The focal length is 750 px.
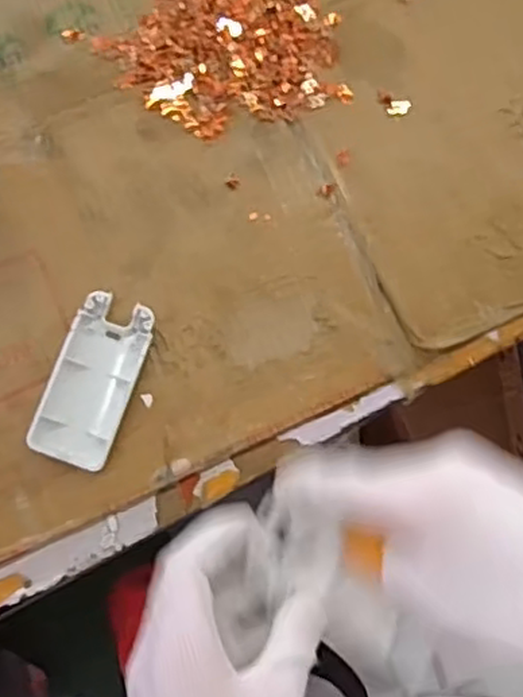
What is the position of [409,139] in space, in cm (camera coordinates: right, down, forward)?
(9.3, -13.4, 46.9)

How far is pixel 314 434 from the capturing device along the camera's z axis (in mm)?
449

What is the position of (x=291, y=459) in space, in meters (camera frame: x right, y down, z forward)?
(0.014, 0.053, 0.387)

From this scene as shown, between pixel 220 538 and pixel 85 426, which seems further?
pixel 85 426

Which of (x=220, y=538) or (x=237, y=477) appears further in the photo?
(x=237, y=477)

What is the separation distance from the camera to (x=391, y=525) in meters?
0.347

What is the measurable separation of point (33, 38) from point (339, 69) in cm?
20.0

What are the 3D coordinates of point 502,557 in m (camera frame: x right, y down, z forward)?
(0.096, 0.082, 0.323)

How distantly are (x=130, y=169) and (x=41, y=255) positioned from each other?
3.01 inches

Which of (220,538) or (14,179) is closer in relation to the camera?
(220,538)

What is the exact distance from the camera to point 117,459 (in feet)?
1.410

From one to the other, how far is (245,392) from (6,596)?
172 millimetres

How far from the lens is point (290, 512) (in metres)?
0.383

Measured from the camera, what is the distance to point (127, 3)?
0.460 metres

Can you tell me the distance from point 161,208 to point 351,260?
121 mm

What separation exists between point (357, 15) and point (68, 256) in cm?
24.6

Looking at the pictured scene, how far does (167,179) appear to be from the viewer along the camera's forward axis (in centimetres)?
45.2

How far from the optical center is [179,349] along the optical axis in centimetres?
44.4

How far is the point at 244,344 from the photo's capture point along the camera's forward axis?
1.469ft

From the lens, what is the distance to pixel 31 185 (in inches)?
17.43

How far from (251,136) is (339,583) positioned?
260 millimetres
